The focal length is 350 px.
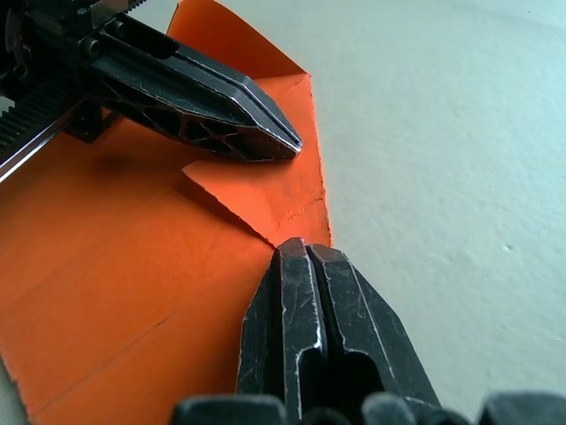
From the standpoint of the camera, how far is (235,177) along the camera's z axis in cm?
12.5

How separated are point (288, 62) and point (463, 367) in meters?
0.13

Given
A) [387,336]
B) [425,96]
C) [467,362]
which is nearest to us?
[387,336]

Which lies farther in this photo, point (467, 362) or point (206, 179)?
point (206, 179)

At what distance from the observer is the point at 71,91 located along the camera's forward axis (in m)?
0.12

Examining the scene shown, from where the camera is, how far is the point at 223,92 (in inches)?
4.24

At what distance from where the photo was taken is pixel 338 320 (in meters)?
0.06

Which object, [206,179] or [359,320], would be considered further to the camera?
[206,179]

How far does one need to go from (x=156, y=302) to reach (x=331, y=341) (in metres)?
0.06

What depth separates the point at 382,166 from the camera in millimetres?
126

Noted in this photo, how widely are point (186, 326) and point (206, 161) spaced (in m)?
0.06

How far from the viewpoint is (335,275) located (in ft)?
0.24

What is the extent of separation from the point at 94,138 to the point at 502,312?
0.506 ft

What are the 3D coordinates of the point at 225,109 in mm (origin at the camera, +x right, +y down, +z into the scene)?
(-19, -32, 111)

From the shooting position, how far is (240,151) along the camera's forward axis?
0.403 feet

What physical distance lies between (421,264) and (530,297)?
3.0cm

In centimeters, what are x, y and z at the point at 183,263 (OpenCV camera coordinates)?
(-3.0, 1.6, 10.5)

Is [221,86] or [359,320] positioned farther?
[221,86]

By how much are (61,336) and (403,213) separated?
10.9 centimetres

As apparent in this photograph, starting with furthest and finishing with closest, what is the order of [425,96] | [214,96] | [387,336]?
[425,96] > [214,96] > [387,336]

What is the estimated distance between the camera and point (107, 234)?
112 mm

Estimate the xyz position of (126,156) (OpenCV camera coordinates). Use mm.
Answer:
(-62, -21, 135)

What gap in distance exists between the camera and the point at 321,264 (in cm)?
7.7
